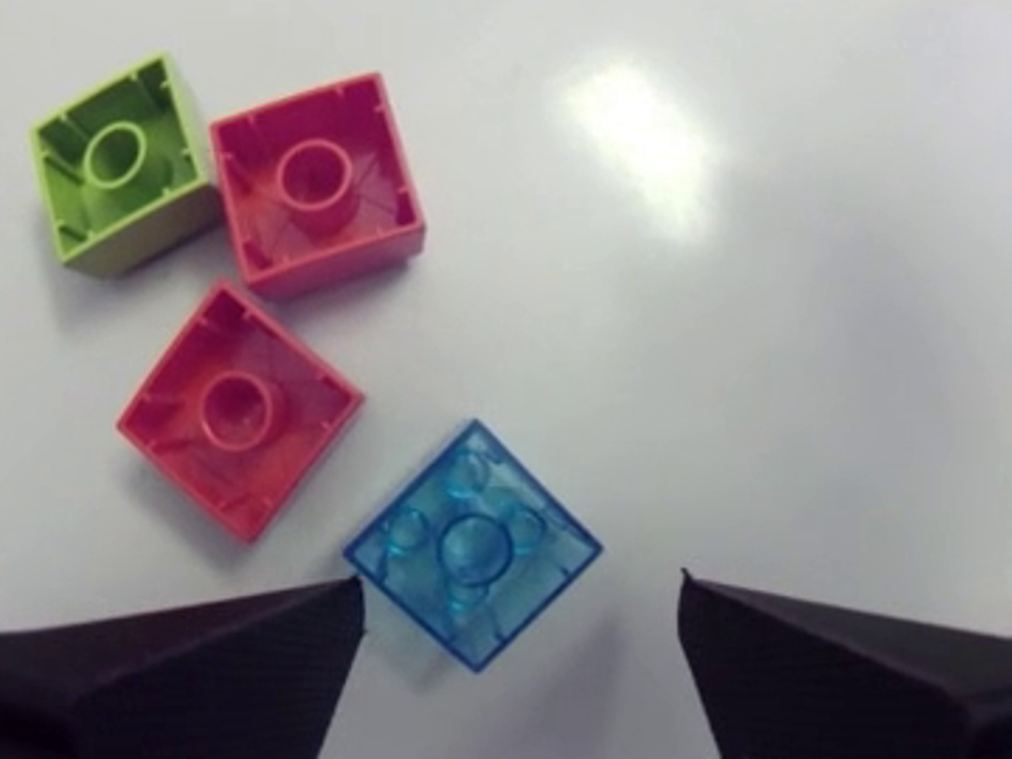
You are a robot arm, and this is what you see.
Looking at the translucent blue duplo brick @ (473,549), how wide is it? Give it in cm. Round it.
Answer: about 3 cm
